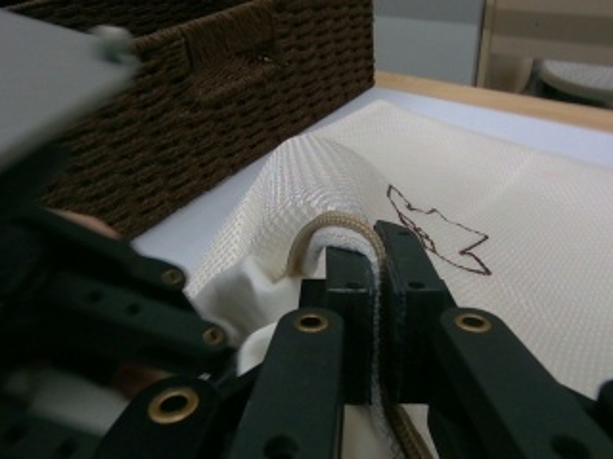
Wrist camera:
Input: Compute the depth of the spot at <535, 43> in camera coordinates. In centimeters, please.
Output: 122.5
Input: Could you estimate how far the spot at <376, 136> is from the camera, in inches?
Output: 14.3
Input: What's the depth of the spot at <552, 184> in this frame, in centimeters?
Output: 27.7
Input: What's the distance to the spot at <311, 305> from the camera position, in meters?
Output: 0.087
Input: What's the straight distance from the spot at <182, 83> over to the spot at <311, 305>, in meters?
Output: 0.246
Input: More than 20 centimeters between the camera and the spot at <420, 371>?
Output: no
